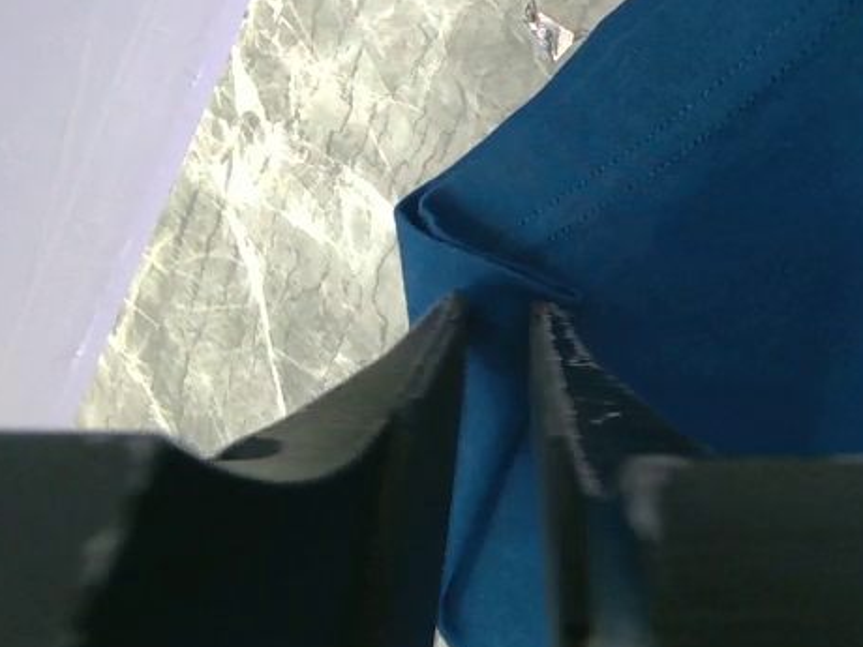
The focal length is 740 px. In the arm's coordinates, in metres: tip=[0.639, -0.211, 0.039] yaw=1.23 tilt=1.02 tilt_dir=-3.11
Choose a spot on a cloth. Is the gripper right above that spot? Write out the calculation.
Cloth: at (818, 186)
Spot straight below the gripper: (507, 315)
Offset right in the picture ≈ 0.061 m
Offset up in the picture ≈ 0.025 m
Picture right, in the arm's axes = (cos(yaw), sin(yaw)) = (cos(1.23), sin(1.23)) = (0.334, 0.942)
Picture up, in the arm's axes = (-sin(yaw), cos(yaw)) = (-0.942, 0.334)
Move = offset right × picture right + offset up × picture up = 0.061 × (0.334, 0.942) + 0.025 × (-0.942, 0.334) = (-0.003, 0.066) m
Target = tip + move = (0.639, -0.211) + (-0.003, 0.066) = (0.636, -0.145) m
Distance to move = √((-0.003)² + 0.066²) = 0.066 m
Lined up (within 0.02 m)? 0.066 ≥ 0.02, so no
